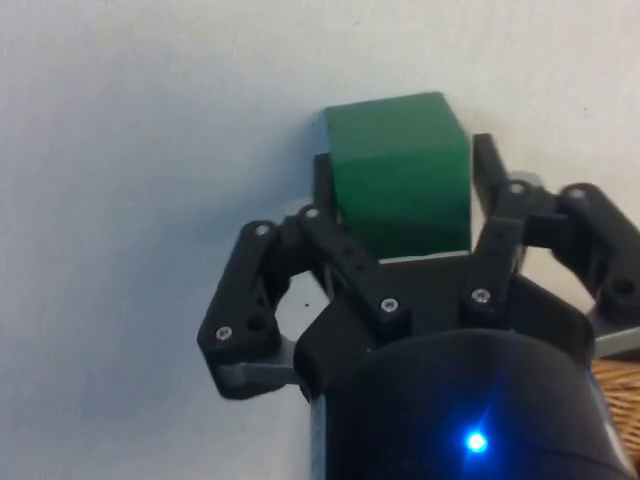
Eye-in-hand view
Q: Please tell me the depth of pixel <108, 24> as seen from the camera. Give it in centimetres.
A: I'd say 23.3 cm.
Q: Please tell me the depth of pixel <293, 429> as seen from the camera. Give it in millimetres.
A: I'd estimate 367 mm.
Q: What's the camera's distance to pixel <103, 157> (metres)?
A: Somewhere near 0.264 m.
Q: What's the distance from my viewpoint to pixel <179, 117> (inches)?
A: Roughly 10.0 in from the viewpoint.
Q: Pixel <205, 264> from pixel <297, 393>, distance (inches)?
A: Estimated: 4.0 in.
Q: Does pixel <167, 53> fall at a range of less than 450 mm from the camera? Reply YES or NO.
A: YES
